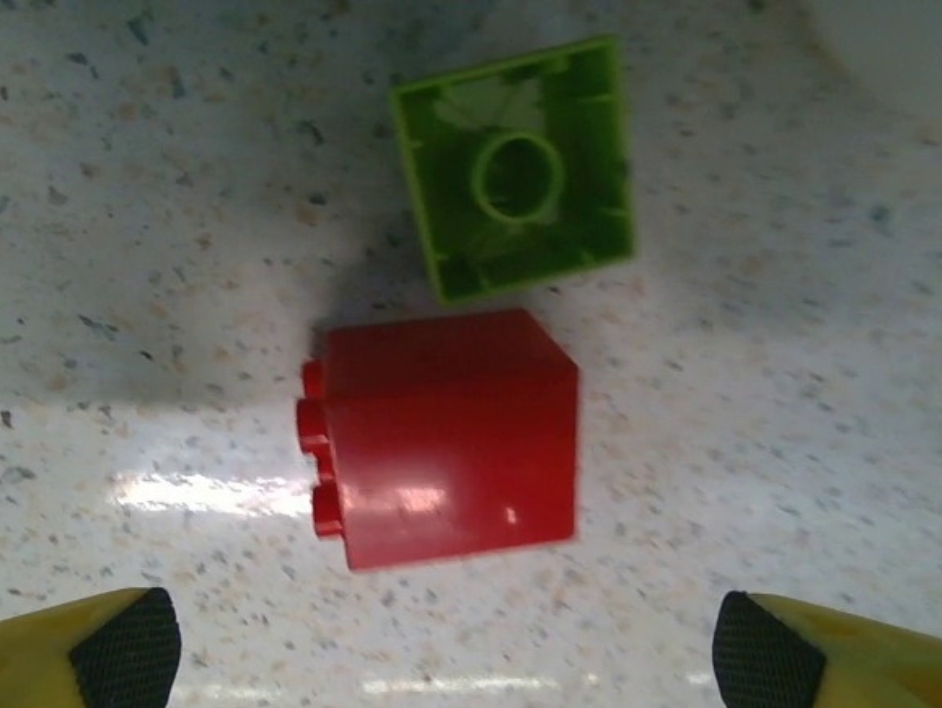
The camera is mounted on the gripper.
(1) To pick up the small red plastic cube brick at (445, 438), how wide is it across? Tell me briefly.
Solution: Looks like 1.6 inches.
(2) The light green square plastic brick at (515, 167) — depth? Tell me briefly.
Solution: Close to 3.9 inches.
